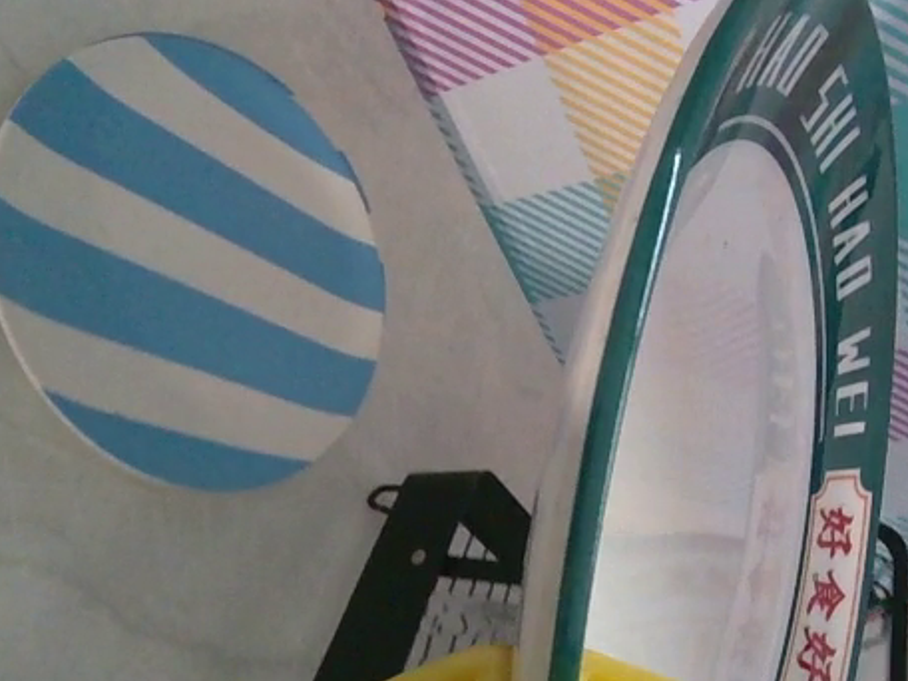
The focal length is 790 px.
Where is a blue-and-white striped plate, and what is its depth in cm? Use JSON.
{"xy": [188, 275], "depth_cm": 34.1}
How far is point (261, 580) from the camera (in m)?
0.376
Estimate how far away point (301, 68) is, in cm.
42.1
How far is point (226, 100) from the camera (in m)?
0.362
